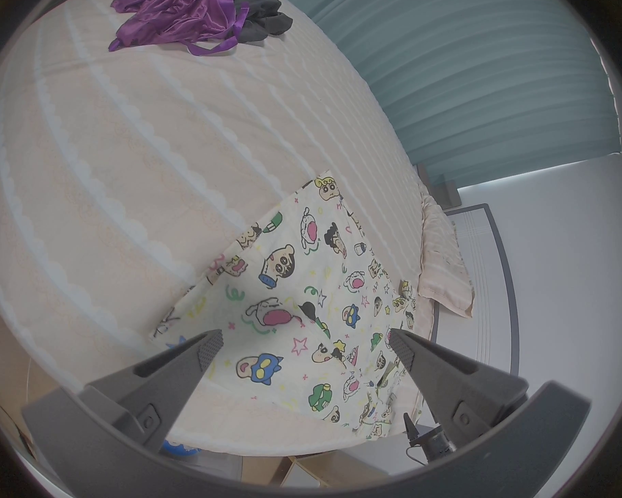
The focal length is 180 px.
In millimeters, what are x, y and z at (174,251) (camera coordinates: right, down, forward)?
(-125, 2, 136)

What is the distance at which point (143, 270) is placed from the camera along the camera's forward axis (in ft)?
0.375

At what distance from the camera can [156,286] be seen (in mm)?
121

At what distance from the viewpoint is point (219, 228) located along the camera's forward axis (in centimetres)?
17.0

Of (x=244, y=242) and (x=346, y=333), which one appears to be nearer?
(x=244, y=242)

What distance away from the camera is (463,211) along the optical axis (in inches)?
43.62

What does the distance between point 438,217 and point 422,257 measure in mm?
369

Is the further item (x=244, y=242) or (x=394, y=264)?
(x=394, y=264)

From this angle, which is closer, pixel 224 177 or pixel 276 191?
pixel 224 177

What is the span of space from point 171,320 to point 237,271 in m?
0.077

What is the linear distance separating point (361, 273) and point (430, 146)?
4.929 feet

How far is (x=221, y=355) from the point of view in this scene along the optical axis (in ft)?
0.451

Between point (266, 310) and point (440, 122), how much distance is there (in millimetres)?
1638

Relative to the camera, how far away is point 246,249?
18.2 centimetres

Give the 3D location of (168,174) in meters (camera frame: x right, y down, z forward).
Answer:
(-0.140, -0.074, 0.136)

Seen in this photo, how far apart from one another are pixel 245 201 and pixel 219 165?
5.2cm

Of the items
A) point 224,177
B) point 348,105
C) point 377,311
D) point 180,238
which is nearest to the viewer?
point 180,238

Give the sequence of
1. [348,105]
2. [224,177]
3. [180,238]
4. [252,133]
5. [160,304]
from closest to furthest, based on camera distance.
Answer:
[160,304] → [180,238] → [224,177] → [252,133] → [348,105]

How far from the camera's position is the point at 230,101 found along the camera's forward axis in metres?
0.190

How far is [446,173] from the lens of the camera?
1307mm

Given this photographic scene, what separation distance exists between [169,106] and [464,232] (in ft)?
4.944

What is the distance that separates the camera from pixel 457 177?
1.275 meters

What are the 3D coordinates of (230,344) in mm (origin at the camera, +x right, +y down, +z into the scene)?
(-76, 90, 146)
